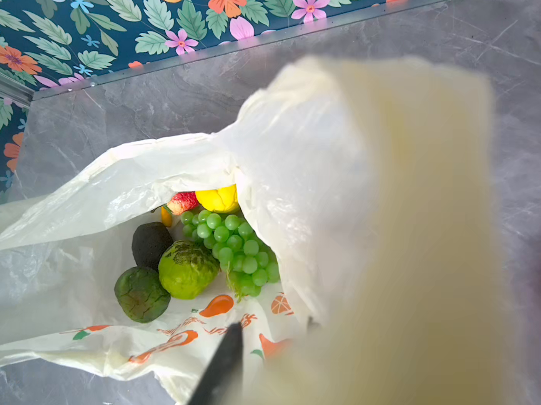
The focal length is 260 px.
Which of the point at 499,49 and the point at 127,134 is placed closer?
the point at 499,49

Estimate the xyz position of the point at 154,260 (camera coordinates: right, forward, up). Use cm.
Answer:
(-15.9, 35.6, -7.4)

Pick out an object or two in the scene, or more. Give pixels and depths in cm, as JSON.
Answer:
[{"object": "bumpy green fruit", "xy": [186, 270], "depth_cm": 31.1}]

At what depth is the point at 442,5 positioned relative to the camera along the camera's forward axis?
1.151 feet

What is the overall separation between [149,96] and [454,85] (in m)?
0.498

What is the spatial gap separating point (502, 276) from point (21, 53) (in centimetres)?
85.1

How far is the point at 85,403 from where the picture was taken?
408mm

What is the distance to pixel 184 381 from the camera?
0.825 ft

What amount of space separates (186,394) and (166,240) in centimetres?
33.7

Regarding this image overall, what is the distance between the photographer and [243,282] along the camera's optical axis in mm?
295

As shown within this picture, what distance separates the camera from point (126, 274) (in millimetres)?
317

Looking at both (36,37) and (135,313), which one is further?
(36,37)

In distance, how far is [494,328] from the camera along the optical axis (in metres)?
0.276

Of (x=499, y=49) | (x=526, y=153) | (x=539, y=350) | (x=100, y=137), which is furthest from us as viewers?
(x=100, y=137)

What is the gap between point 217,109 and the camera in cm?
43.5

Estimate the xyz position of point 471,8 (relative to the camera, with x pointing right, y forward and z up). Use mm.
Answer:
(269, 339, 244)

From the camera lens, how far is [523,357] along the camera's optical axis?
0.265m

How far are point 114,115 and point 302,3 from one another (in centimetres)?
40.3
